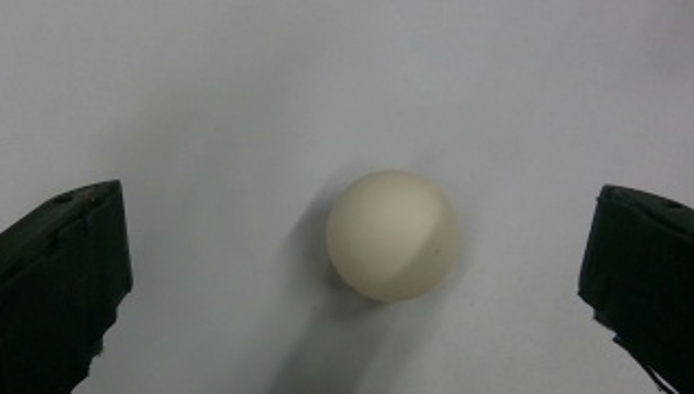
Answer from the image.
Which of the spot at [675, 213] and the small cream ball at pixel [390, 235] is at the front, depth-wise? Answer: the spot at [675, 213]
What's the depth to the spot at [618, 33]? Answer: 21.5 cm
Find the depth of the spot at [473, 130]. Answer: 18.8 cm
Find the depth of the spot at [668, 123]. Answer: 20.2 cm
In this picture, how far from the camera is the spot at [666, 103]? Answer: 20.5 cm
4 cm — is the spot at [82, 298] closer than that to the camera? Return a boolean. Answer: false
